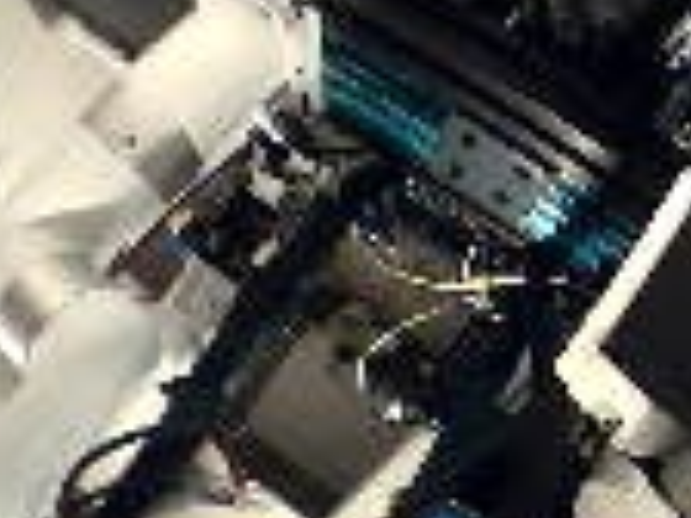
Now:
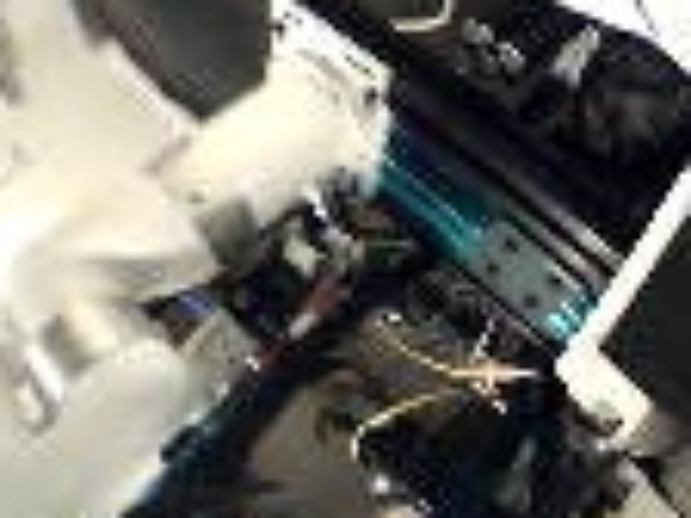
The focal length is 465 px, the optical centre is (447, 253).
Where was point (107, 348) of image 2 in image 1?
[60, 304]
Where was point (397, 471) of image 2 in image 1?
[402, 394]
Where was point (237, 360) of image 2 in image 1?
[218, 305]
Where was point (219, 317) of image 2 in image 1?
[193, 265]
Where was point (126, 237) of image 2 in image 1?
[72, 193]
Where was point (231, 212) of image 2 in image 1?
[174, 149]
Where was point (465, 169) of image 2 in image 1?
[415, 69]
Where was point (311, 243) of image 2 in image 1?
[276, 175]
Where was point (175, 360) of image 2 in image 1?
[136, 307]
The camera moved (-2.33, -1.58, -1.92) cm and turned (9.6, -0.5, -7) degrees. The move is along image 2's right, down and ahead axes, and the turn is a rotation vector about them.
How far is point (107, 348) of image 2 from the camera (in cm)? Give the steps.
In image 1: (60, 304)
Lens distortion: too large to triangulate
Estimated depth ~ 23.4 cm
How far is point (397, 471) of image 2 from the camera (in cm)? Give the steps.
In image 1: (402, 394)
Lens distortion: too large to triangulate
Estimated depth ~ 95.2 cm
